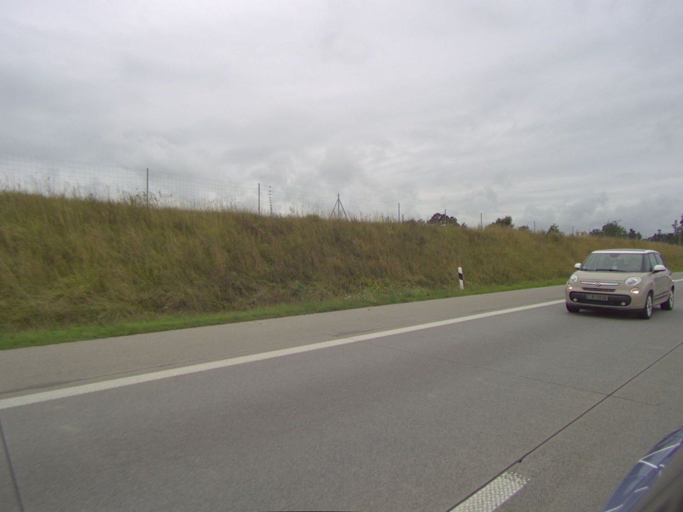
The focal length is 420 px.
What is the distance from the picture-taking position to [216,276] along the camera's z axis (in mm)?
13467

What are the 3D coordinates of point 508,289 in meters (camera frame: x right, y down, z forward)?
(6.76, 1.32, 17.81)

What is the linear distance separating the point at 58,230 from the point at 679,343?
14.9 metres

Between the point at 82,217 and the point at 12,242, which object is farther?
the point at 82,217

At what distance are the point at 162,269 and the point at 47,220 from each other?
366cm

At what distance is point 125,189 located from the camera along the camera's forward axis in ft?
47.0

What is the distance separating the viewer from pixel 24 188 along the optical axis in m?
12.5

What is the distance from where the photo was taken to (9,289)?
966cm

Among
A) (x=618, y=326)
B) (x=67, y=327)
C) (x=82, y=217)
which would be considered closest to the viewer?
(x=67, y=327)

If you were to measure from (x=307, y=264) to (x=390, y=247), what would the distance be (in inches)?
232

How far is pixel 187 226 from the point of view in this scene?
15.1 metres

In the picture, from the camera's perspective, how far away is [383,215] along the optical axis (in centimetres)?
2504

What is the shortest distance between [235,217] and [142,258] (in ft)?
17.3

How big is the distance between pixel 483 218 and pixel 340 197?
1511 cm

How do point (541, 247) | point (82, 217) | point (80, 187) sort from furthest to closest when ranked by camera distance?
1. point (541, 247)
2. point (80, 187)
3. point (82, 217)

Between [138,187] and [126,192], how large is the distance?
3.04 ft

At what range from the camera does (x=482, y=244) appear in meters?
28.6

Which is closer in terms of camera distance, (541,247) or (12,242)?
(12,242)

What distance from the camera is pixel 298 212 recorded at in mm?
20259

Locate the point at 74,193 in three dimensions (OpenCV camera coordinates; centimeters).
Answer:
(-900, -203, 1370)

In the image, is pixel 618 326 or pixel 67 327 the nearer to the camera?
pixel 67 327

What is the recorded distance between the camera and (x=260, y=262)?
1520 centimetres

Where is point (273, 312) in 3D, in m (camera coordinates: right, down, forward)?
(-1.61, 1.29, 9.95)
